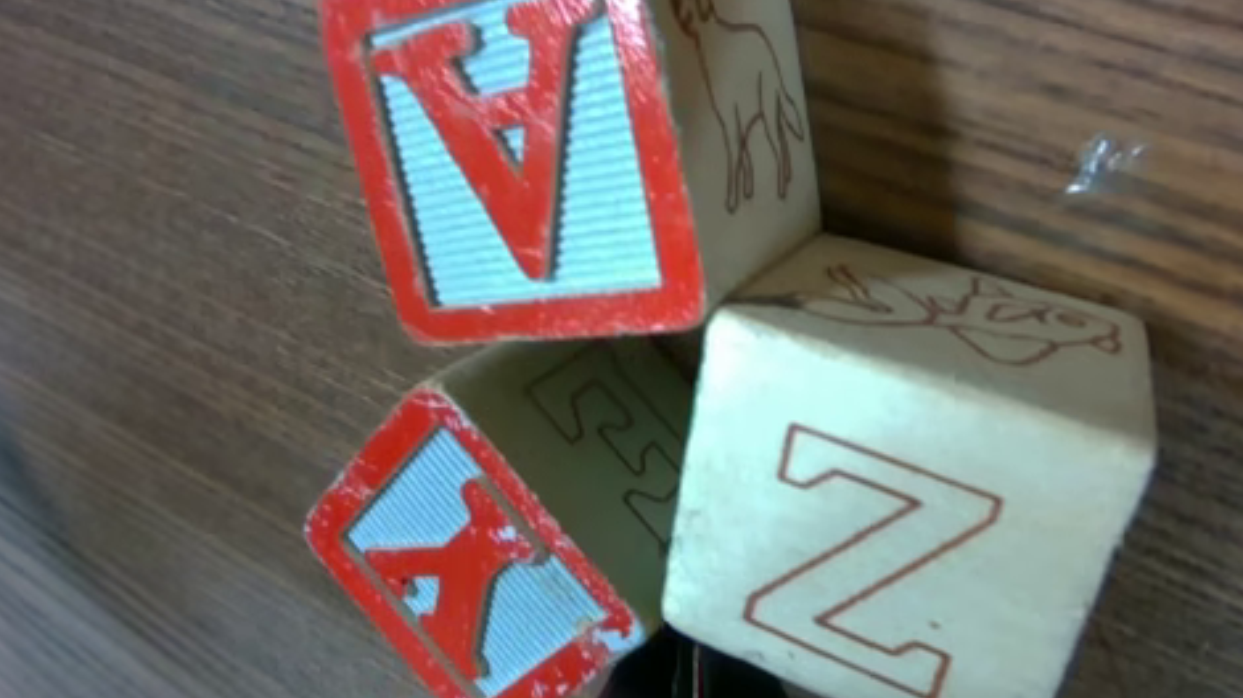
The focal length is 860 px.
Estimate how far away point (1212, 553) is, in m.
0.080
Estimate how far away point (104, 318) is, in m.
0.142
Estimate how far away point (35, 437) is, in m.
0.164
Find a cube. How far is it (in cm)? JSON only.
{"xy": [924, 442], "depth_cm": 5.6}
